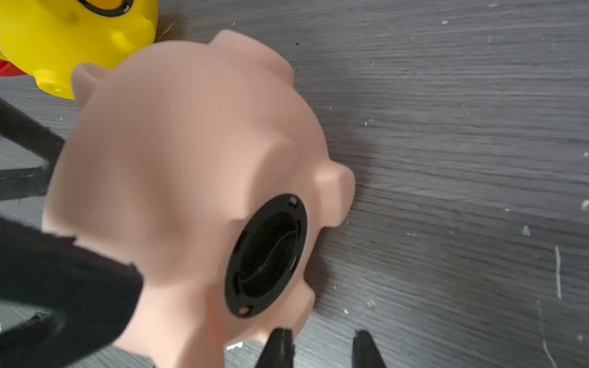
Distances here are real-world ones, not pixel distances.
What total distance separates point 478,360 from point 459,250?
0.037 m

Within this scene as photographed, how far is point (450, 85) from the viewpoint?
0.143 m

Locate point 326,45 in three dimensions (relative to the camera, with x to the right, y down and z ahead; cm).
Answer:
(1.9, -7.8, 18.9)

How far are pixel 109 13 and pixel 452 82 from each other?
23.4cm

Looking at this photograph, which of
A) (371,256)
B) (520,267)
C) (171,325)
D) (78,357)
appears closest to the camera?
(78,357)

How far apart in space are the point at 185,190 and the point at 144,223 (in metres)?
0.012

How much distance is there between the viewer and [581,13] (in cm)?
11.6

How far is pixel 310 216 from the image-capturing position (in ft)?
0.394

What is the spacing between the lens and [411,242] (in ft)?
0.462

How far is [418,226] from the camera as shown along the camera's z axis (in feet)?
0.461

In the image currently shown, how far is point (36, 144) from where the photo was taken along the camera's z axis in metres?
0.138

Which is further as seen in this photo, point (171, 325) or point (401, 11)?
point (401, 11)

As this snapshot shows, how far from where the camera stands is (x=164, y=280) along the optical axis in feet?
0.296

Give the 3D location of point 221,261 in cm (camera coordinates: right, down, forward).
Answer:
(-1.9, 1.9, 9.5)

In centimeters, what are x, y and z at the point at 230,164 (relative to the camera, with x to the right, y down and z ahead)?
(-1.7, -0.6, 9.4)

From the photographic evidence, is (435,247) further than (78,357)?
Yes

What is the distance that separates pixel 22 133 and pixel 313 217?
0.373ft

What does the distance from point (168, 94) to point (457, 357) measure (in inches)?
5.31

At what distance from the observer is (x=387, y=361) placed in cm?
13.9

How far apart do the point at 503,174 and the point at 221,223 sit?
110 millimetres

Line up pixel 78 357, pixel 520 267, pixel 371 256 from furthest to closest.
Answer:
pixel 371 256, pixel 520 267, pixel 78 357

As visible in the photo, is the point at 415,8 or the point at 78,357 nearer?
the point at 78,357

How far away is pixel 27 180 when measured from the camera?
14.2cm
